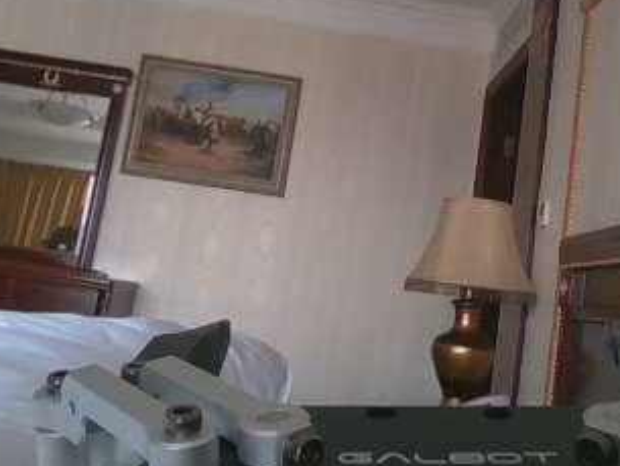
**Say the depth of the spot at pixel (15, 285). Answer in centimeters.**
Approximately 332.6 cm.

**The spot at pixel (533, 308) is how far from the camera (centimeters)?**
I'd estimate 254.7 cm.

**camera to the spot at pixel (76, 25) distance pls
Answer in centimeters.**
About 386.5 cm.

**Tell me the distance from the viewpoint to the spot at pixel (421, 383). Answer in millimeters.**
Depth: 3741 mm.

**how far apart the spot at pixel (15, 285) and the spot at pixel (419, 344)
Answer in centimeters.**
Just about 177.0 cm.

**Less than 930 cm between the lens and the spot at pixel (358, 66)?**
Yes

